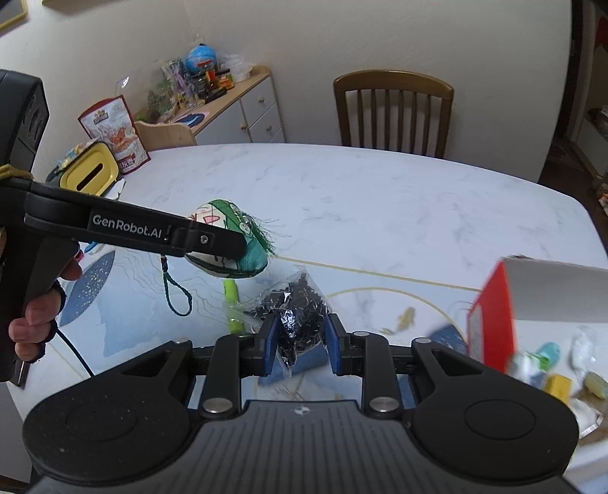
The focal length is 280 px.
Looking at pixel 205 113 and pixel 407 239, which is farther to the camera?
pixel 205 113

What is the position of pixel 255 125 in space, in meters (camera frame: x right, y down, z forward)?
(-0.174, -0.498, 1.022)

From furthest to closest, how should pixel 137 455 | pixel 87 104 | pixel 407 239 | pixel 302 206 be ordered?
1. pixel 87 104
2. pixel 302 206
3. pixel 407 239
4. pixel 137 455

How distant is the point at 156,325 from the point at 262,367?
336mm

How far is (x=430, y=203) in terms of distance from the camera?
42.5 centimetres

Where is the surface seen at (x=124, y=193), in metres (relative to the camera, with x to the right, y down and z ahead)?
(-0.455, -0.157, 0.624)

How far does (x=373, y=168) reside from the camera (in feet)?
1.654

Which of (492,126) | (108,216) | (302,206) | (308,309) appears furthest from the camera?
(492,126)

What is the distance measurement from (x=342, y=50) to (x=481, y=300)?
1068 millimetres

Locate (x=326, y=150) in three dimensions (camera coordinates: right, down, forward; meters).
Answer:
(0.055, -0.215, 0.566)

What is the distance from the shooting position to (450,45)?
0.736m

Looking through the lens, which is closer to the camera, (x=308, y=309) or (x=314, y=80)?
(x=308, y=309)

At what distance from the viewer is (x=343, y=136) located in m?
1.079

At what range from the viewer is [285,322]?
141 millimetres

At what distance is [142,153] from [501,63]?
1.296 m

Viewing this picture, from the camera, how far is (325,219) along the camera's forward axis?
43.6 cm

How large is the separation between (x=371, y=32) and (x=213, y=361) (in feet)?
3.840

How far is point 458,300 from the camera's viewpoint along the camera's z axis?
31.2cm

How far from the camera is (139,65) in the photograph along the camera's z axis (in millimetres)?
760

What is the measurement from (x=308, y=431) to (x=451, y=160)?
1348mm

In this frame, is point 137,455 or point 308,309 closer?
point 137,455

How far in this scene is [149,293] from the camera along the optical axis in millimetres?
396

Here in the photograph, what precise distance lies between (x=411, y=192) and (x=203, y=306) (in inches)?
14.66
